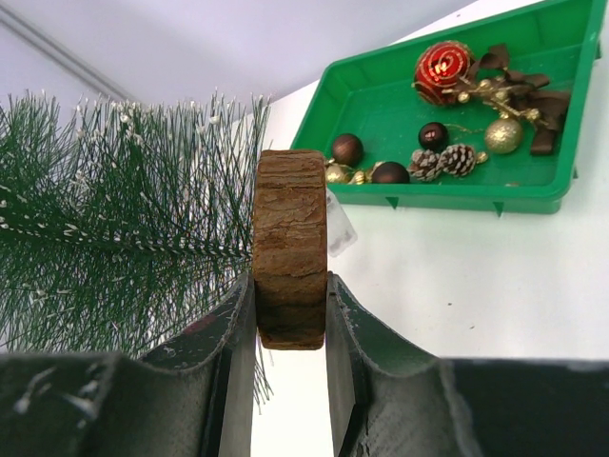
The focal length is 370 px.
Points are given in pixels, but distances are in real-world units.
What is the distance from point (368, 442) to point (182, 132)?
138mm

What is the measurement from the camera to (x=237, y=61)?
0.741 meters

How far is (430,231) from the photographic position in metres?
0.437

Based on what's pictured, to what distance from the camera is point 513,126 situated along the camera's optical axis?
39.4 centimetres

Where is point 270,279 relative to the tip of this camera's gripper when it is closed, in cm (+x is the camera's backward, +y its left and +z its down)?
(2.0, 0.8, -0.4)

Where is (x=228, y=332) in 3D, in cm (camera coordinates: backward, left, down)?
(-8.8, 1.8, 2.4)

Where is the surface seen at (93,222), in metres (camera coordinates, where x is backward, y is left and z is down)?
(-0.166, 0.095, -0.004)

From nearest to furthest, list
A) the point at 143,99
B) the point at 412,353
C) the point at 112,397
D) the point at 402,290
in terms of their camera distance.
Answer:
the point at 112,397, the point at 412,353, the point at 402,290, the point at 143,99

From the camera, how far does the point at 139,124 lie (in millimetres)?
158

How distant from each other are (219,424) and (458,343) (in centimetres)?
35.1

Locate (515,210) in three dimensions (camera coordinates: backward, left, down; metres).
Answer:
(-0.376, -0.214, -0.021)

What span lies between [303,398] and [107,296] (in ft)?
1.084

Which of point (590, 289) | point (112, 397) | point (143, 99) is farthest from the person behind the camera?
point (143, 99)

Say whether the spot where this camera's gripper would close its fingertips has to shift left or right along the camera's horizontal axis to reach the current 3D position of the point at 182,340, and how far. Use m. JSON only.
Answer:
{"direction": "left", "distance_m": 0.023}

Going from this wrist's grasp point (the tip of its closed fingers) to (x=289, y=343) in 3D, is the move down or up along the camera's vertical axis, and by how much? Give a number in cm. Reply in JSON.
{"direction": "down", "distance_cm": 2.2}

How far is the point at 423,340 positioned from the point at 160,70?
29.54 inches

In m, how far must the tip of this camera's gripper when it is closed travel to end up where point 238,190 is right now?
0.047

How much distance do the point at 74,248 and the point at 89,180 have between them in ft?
0.110

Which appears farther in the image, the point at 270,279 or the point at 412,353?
the point at 270,279

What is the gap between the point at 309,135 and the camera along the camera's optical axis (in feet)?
1.948

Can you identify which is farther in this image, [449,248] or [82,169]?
[449,248]

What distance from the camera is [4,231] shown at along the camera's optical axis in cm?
16.8

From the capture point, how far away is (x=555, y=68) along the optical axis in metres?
0.424

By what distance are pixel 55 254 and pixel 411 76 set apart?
536 mm

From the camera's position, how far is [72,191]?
0.537ft

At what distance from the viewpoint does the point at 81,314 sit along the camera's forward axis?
0.560ft

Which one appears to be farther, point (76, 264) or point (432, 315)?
point (432, 315)
